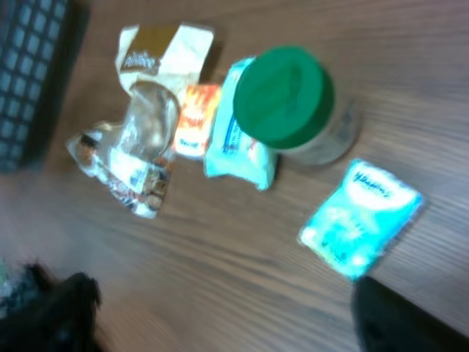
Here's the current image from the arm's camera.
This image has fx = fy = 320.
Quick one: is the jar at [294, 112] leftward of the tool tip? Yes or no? No.
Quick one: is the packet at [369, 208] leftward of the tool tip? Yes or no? No.
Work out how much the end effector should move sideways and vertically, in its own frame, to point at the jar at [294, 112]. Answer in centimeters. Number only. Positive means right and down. (3.8, -2.5)
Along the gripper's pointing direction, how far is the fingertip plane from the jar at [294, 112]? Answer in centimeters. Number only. 12.2
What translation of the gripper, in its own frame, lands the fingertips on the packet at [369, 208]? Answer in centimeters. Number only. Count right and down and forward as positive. (9.1, 3.7, 11.1)
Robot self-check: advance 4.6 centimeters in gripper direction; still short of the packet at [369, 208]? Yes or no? Yes.
